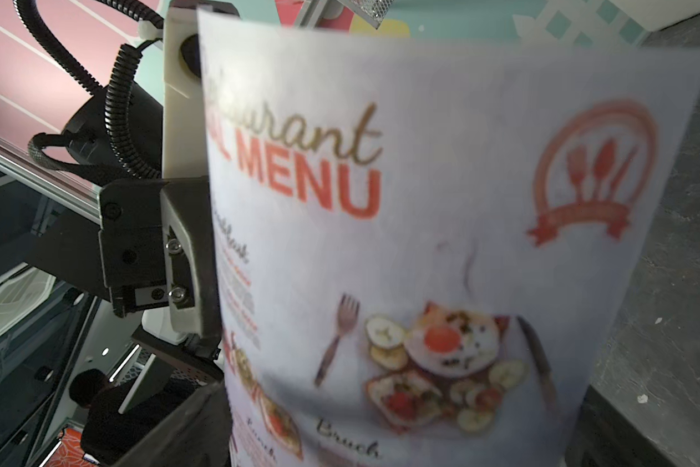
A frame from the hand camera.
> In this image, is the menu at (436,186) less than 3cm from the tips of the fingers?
No.
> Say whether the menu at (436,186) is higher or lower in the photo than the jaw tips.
Higher.
